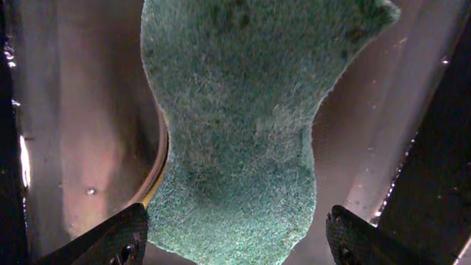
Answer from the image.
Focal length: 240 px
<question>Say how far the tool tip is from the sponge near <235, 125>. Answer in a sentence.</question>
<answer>Measured at the fingertips, my distance to the sponge near <235, 125> is 4.0 centimeters.</answer>
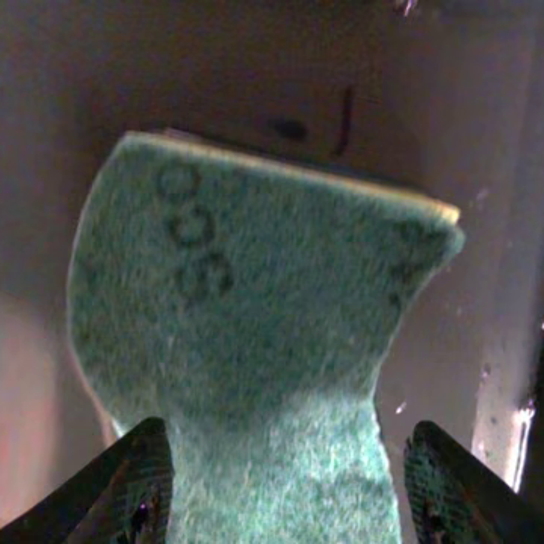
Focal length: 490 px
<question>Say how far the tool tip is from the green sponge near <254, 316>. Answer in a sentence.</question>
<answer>Measured at the fingertips, my distance to the green sponge near <254, 316> is 2.6 centimeters.</answer>
